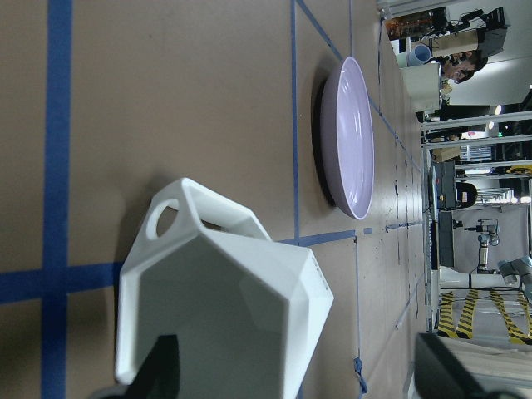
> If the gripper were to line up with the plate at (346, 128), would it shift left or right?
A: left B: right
B
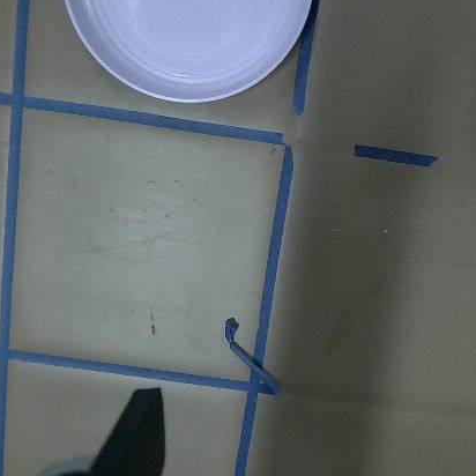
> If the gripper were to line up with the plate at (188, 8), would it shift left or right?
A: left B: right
A
